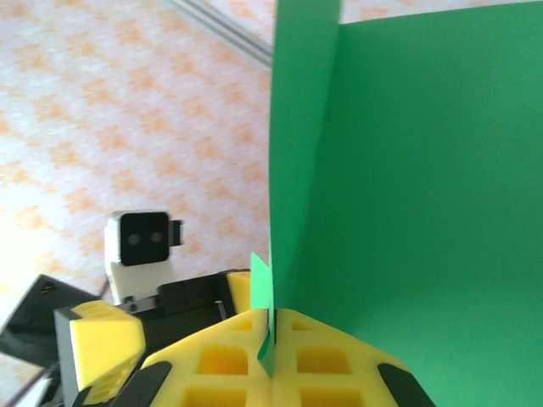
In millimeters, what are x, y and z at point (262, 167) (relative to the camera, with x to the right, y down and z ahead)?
(-30, -81, 804)

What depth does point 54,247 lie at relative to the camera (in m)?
0.667

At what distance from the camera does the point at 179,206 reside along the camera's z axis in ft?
2.443

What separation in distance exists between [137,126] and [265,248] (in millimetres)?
405

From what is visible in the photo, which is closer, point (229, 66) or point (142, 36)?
point (142, 36)

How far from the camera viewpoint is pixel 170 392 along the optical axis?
55mm

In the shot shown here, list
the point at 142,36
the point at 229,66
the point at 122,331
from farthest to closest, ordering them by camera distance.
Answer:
the point at 229,66, the point at 142,36, the point at 122,331

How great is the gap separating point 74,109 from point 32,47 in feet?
0.432

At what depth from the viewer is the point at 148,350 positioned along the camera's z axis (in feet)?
0.779

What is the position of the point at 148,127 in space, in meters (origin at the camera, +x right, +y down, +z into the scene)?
(-0.273, -0.158, 0.712)

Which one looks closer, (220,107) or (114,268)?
(114,268)

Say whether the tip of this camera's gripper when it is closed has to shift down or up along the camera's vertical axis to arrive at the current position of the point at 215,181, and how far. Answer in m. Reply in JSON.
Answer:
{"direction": "up", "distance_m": 0.081}

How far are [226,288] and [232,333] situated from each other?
0.214m

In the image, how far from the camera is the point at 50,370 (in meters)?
0.292

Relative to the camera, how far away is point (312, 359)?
71 millimetres

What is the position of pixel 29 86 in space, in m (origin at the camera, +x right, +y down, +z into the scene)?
(-0.474, -0.220, 0.634)

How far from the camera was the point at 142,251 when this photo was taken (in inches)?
10.27

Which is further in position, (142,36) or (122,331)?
(142,36)

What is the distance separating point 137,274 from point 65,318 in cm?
8.5

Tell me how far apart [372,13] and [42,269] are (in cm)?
77.5

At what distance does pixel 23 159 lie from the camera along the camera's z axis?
0.639 metres

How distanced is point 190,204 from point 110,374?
1.969 feet

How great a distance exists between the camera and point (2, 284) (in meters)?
0.640

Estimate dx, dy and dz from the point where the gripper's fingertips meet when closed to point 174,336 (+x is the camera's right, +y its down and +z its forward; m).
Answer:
(-0.078, 0.069, 0.160)

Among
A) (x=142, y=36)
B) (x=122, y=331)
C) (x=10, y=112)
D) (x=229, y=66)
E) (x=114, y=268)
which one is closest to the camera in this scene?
(x=122, y=331)

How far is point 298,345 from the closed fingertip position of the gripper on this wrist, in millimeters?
24

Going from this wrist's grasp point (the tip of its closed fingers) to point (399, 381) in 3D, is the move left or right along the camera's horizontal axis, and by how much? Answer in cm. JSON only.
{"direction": "right", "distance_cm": 2.1}
